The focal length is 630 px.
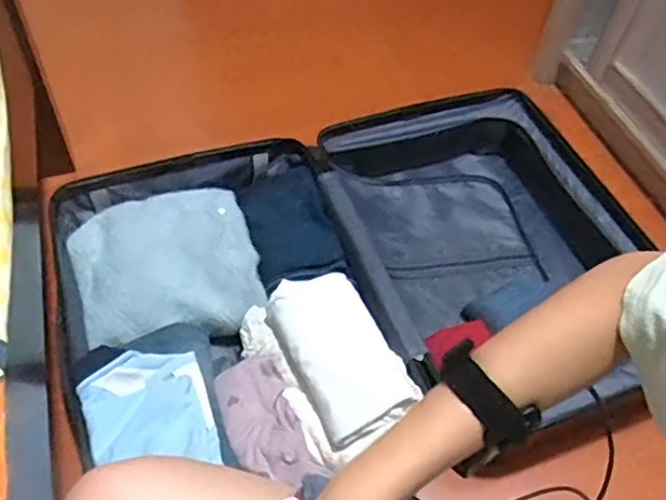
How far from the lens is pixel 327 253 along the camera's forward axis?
942 millimetres

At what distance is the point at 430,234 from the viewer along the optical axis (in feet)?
3.470

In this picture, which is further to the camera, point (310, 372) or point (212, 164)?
point (212, 164)

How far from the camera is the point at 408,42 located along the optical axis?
4.952 ft

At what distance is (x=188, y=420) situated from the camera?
2.351 feet

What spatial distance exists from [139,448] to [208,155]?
0.481 metres

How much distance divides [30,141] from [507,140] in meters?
0.765

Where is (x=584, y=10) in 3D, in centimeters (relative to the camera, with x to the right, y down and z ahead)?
(50.2, -47.8, 126.1)

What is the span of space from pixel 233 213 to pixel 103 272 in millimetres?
201

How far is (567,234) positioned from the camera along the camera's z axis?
103.0cm

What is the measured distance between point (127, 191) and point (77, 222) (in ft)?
0.287

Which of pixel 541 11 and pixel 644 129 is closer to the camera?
pixel 644 129

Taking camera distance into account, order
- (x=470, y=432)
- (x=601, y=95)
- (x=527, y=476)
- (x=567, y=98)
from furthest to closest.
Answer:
1. (x=567, y=98)
2. (x=601, y=95)
3. (x=527, y=476)
4. (x=470, y=432)

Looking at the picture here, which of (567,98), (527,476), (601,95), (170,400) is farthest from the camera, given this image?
(567,98)

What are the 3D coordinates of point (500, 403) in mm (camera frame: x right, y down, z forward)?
(93, 85, 351)

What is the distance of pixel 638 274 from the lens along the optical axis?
1.138ft

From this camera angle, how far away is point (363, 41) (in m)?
1.548

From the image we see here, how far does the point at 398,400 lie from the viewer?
756 millimetres

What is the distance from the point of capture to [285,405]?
0.803 metres

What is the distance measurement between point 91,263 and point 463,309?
1.792 feet

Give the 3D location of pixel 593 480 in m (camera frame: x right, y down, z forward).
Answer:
(0.326, 0.288, 0.792)

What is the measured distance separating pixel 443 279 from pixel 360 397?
1.041 feet

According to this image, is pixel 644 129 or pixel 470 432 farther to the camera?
pixel 644 129
